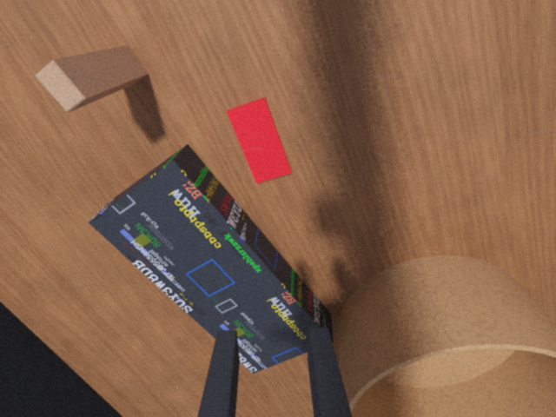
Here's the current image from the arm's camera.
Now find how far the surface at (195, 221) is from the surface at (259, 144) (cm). 8.0 cm
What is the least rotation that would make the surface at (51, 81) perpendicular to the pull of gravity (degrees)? 0°
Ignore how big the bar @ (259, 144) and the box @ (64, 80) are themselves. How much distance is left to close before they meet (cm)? 6.3 cm
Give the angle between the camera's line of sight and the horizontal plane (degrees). 60°
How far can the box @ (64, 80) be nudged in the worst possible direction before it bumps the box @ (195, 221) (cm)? 5.8 cm
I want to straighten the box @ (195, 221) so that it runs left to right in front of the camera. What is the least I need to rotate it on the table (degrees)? 55°
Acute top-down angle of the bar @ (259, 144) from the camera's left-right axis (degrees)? 71°
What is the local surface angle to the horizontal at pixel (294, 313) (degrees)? 0°
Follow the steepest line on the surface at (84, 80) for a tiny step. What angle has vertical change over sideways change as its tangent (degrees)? 90°
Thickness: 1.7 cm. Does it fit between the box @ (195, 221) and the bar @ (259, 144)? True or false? true
